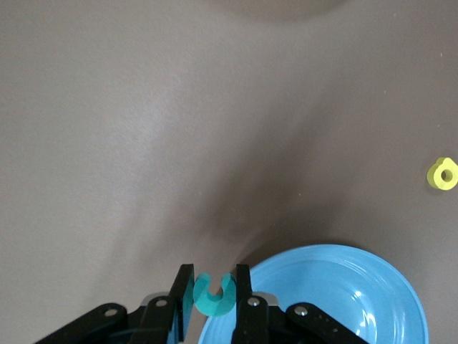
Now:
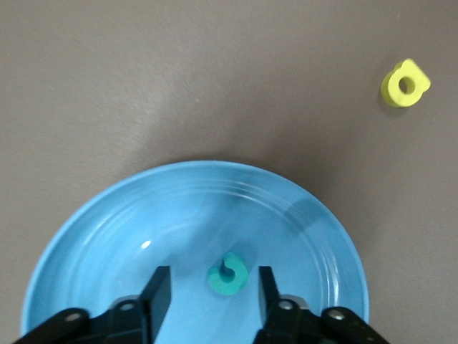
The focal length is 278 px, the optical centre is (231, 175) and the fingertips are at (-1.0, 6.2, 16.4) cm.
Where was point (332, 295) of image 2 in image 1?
[400, 337]
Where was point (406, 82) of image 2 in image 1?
[446, 173]
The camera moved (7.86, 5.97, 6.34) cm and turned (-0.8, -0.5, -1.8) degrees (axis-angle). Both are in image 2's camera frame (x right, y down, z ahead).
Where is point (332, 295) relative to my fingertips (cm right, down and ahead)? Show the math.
Match in image 1: (400, 337)
Lens distortion: small
With the camera's turn undone = (400, 337) rotated by (0.8, 0.5, 1.8) degrees = (397, 338)
Shift in x = 397 - 332 = 65 px
Pixels from centre = 397 - 231 = 166 px
Depth = (focal length * move right - pixels from centre * move ahead) / shift = (278 * 7.86 - 166 * 6.34) / 65 = (2185.08 - 1052.44) / 65 = 1132.64 / 65 = 17.4 cm
Right of the camera = (x - centre x) * depth / focal length = (332 - 231) * 17.4 / 278 = 6.3 cm
Down from the camera = (y - centre y) * depth / focal length = (295 - 175) * 17.4 / 278 = 7.5 cm
From the fingertips = (right, down, depth) - fingertips = (6.3, 7.5, 17.4) - (-1.0, 6.2, 16.4) = (7.3, 1.3, 1.0) cm
Is that point where the fingertips would close? no
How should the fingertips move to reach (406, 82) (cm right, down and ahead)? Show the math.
Match in image 1: (446, 173)
Lens distortion: small
With the camera's turn undone = (446, 173) rotated by (0.8, 0.5, 1.8) degrees = (450, 176)
Shift in y = 176 - 82 = 94 px
Pixels from centre = 176 - 175 = 1 px
Depth = (focal length * move down - pixels from centre * move ahead) / shift = (278 * 5.97 - 1 * 6.34) / 94 = (1659.66 - 6.34) / 94 = 1653.32 / 94 = 17.6 cm
Right of the camera: about 11.2 cm
Down from the camera: about -6.0 cm
From the fingertips = (right, down, depth) - fingertips = (11.2, -6.0, 17.6) - (-1.0, 6.2, 16.4) = (12.2, -12.2, 1.2) cm
Is that point where the fingertips would close? no
